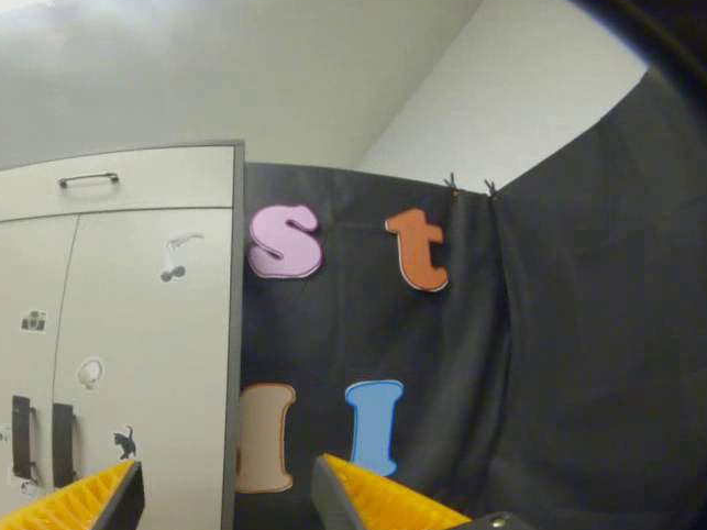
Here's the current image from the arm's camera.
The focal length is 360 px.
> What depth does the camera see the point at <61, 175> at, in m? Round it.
~0.46 m.
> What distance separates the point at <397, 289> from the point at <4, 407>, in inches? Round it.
~37 in.
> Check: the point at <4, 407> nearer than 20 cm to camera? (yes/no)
No.
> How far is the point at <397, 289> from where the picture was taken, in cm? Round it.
~96 cm.
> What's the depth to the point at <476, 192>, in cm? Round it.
~126 cm.
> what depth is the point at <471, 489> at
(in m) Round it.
~0.83 m.
